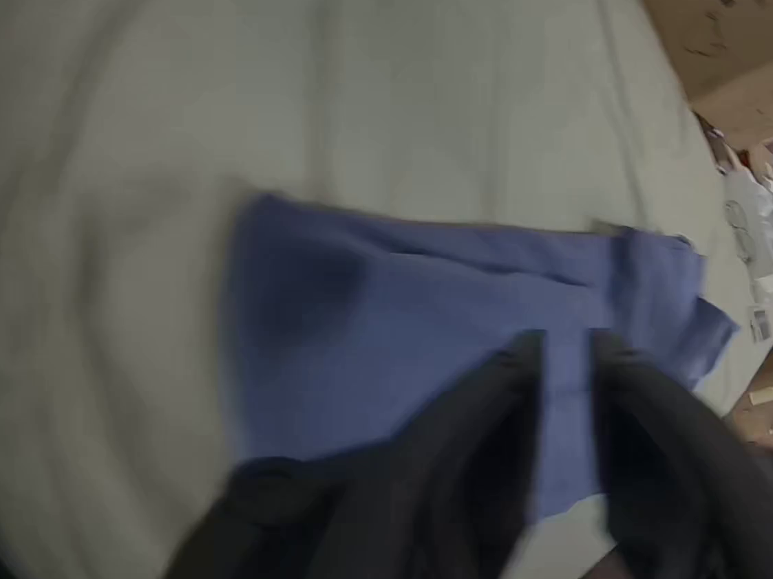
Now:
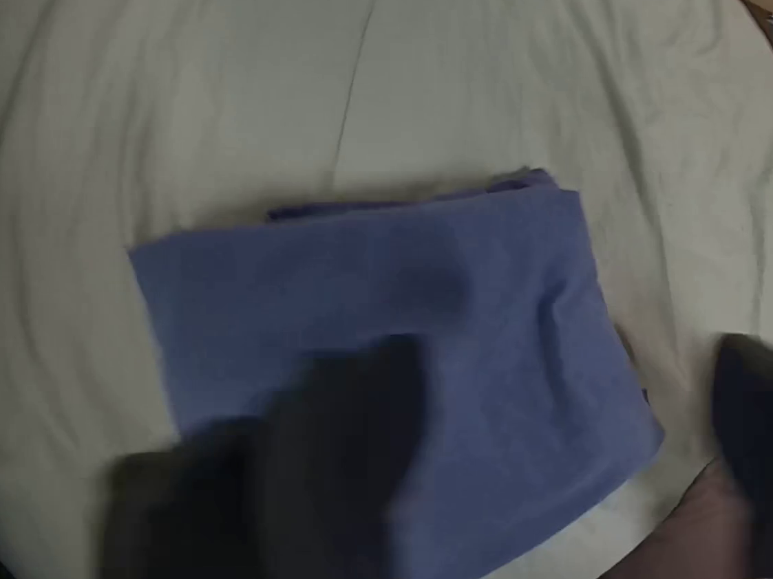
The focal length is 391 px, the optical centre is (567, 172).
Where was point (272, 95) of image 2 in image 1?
[439, 118]
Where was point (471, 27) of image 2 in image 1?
[556, 107]
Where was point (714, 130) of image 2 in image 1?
[680, 219]
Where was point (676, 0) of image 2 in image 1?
[659, 110]
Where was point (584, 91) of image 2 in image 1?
[615, 174]
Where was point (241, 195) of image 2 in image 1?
[419, 197]
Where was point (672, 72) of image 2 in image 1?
[658, 169]
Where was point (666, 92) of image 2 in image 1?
[655, 184]
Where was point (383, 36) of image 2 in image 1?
[507, 97]
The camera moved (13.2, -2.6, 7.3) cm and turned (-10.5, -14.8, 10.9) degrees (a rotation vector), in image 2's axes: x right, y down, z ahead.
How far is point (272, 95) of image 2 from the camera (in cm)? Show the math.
Same point in image 1: (439, 118)
Lens distortion: too large to triangulate
Depth ≈ 17.1 cm
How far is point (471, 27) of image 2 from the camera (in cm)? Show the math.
Same point in image 1: (556, 107)
Lens distortion: too large to triangulate
Depth ≈ 26.6 cm
